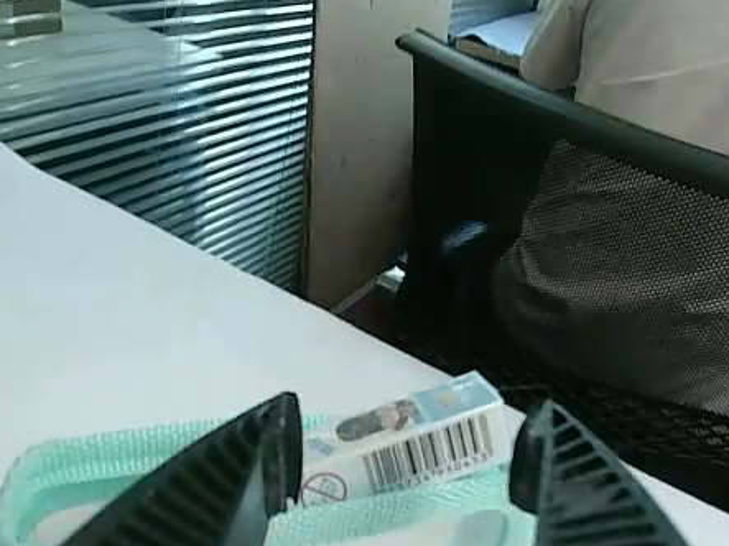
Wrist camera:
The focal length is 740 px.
Which of these two is further from the camera: point (147,86), point (15,354)?
=> Between point (147,86) and point (15,354), the more distant from the lens is point (147,86).
Is point (636,143) nearer than 0.25 meters to the camera or not?
=> No
What's the distance to point (132,393) from the camera position?
=> From where the picture was taken, point (132,393) is about 0.472 meters away.
need distance point (132,393) to point (175,66)
=> The real-world distance between point (132,393) and point (175,66) is approximately 0.681 meters.
For point (135,4) and point (193,282), which is farther from the camera?
=> In terms of distance to the camera, between point (135,4) and point (193,282) the larger belongs to point (135,4).
